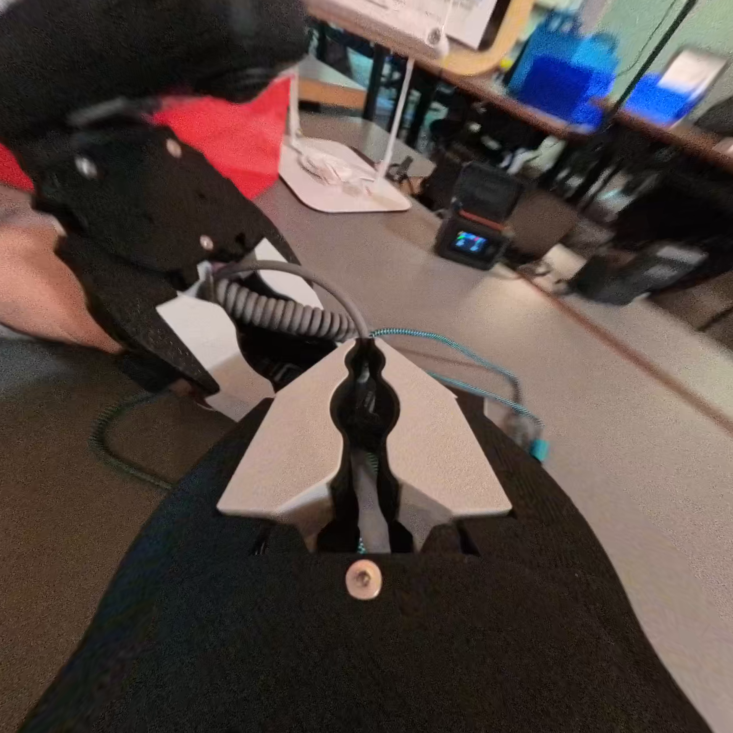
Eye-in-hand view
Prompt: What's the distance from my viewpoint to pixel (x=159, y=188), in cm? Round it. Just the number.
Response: 13

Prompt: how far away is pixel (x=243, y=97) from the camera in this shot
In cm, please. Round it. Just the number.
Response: 10

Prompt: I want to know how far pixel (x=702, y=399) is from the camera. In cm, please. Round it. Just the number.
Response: 32

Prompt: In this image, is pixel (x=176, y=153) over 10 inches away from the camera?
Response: no

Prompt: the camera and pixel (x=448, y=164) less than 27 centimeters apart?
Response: no

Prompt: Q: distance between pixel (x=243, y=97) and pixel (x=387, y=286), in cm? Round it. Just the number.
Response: 22

